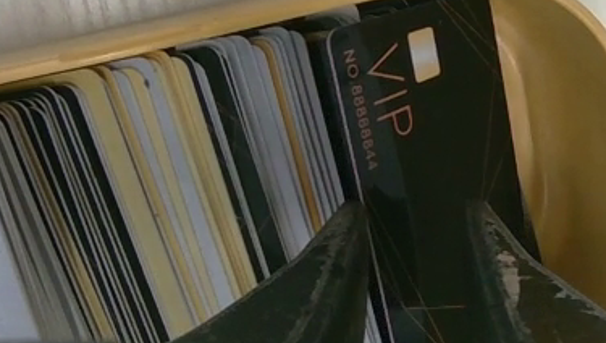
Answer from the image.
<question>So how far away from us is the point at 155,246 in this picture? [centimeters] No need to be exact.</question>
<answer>Approx. 15 cm.</answer>
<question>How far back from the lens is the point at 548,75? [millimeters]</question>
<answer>Approx. 165 mm.</answer>
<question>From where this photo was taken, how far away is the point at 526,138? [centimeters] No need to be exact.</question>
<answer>Approx. 18 cm.</answer>
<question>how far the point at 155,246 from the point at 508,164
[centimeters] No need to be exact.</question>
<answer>Approx. 8 cm.</answer>
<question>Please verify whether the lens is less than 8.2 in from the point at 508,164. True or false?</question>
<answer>True.</answer>
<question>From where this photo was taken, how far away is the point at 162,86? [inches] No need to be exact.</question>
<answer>Approx. 6 in.</answer>
